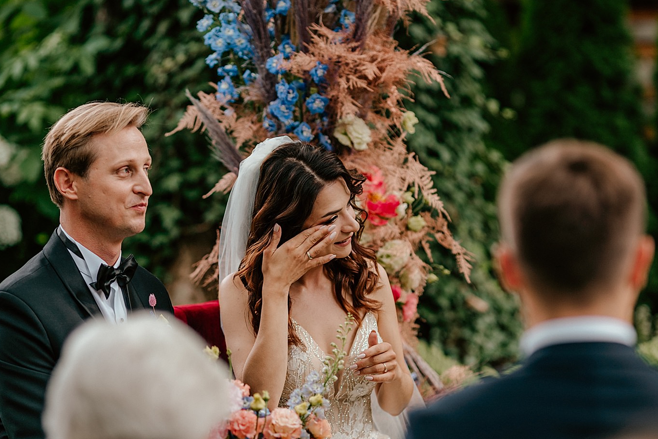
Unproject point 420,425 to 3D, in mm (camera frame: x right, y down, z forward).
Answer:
(149, 336, 1162)

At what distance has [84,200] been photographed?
2426 mm

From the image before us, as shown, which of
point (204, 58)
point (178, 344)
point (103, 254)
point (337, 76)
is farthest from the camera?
point (204, 58)

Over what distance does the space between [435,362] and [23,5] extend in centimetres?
336

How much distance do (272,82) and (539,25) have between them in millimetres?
5168

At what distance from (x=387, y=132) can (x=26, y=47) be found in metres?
2.62

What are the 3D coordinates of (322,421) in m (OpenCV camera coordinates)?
(-0.02, 0.59, 2.06)

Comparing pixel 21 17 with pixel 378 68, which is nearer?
pixel 378 68

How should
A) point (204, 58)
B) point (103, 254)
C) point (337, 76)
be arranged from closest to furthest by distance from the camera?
point (103, 254) < point (337, 76) < point (204, 58)

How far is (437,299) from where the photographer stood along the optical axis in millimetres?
5250

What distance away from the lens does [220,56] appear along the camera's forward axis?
3098 mm

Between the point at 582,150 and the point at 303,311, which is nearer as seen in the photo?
the point at 582,150

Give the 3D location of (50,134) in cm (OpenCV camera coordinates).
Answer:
(-95, -29, 245)

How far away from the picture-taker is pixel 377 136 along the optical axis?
10.5 ft

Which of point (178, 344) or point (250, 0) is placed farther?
point (250, 0)

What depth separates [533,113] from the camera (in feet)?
23.9

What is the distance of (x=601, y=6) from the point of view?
7.22 metres

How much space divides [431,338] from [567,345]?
4198mm

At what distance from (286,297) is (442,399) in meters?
1.45

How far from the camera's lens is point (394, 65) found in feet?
9.80

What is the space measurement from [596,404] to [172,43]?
157 inches

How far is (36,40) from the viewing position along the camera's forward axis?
465 centimetres

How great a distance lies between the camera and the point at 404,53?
120 inches
